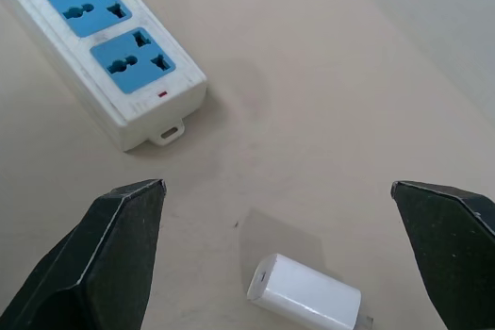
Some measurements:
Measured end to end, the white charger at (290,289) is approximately 5 centimetres.
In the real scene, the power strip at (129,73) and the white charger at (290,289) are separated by 14 centimetres, point to point.
